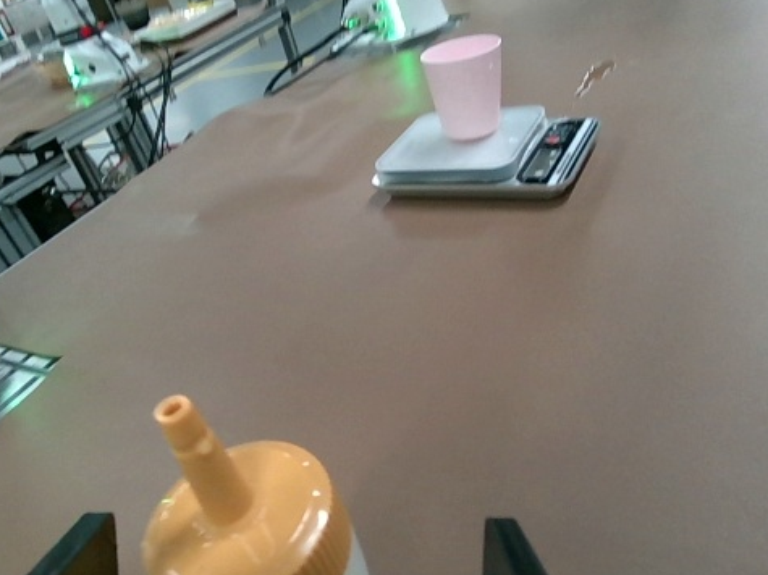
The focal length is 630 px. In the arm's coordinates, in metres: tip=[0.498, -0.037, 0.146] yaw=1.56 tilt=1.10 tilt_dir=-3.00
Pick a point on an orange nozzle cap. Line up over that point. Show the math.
Orange nozzle cap: at (249, 559)
Spot straight below the gripper: (305, 529)
Error right in the image ~ -0.009 m
Error up in the image ~ -0.014 m
Image right, in the arm's axes = (cos(yaw), sin(yaw)) = (cos(1.56), sin(1.56)) = (0.011, 1.000)
Image up, in the arm's axes = (-sin(yaw), cos(yaw)) = (-1.000, 0.011)
Move = error right * image right + error up * image up = -0.009 * (0.011, 1.000) + (-0.014) * (-1.000, 0.011) = (0.014, -0.009) m
Target = tip + move = (0.498, -0.037) + (0.014, -0.009) = (0.512, -0.046) m
Length of the move = sqrt(0.014**2 + (-0.009)**2) = 0.017 m
Lined up to begin with (within 0.02 m)? 0.017 < 0.02, so yes
